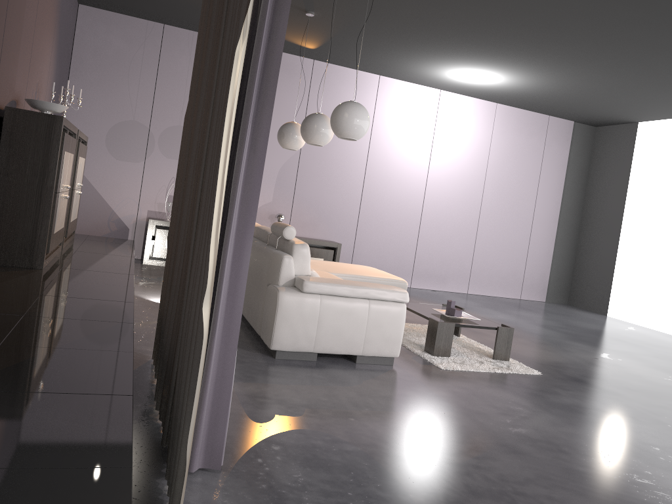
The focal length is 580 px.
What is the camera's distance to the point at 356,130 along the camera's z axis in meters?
4.33

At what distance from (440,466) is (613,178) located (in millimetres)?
7970

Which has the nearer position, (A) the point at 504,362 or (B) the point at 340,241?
(A) the point at 504,362

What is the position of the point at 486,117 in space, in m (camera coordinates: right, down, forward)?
(2.32, -1.63, 8.96)

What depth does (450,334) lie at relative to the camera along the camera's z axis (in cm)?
449

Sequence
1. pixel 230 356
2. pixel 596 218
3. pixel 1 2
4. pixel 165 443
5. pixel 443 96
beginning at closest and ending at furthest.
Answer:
1. pixel 230 356
2. pixel 165 443
3. pixel 1 2
4. pixel 443 96
5. pixel 596 218

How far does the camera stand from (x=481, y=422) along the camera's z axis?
314 cm

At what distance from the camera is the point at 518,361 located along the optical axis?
477 centimetres

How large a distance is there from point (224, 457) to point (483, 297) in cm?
719

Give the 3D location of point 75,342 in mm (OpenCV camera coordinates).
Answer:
(-1101, 506, 2460)

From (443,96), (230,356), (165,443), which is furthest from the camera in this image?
(443,96)

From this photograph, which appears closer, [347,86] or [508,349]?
[508,349]

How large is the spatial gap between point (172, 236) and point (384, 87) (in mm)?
5797

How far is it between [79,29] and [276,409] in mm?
5996

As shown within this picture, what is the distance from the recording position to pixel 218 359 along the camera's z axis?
6.88ft

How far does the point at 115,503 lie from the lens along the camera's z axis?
1305mm

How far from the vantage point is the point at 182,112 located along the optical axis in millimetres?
7494

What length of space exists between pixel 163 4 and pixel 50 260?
11.5 feet

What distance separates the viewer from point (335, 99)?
8153 millimetres

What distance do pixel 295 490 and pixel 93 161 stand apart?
6096 millimetres

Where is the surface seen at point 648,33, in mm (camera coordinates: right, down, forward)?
(2825, -1712, 5251)

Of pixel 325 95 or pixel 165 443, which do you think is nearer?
pixel 165 443

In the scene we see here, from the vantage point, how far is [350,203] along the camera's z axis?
329 inches
